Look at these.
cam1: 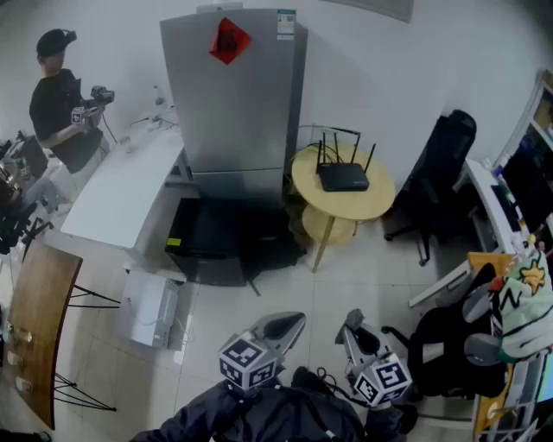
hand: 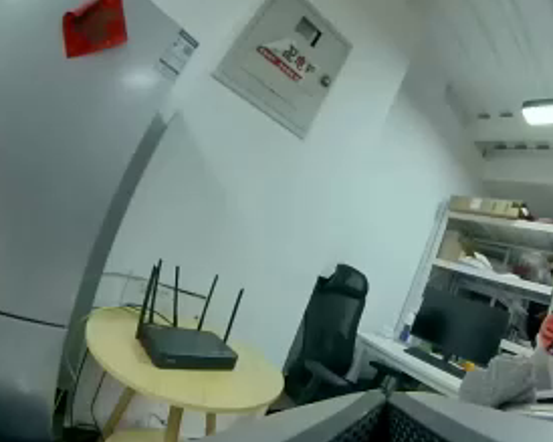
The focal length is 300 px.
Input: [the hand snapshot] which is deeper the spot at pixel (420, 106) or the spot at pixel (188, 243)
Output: the spot at pixel (420, 106)
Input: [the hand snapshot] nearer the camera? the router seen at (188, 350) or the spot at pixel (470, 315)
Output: the router seen at (188, 350)
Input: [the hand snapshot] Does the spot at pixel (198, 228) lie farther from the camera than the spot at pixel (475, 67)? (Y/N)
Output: N
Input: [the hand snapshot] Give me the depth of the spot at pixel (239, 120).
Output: around 1.32 m
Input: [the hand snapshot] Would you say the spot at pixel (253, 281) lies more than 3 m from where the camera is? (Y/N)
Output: N
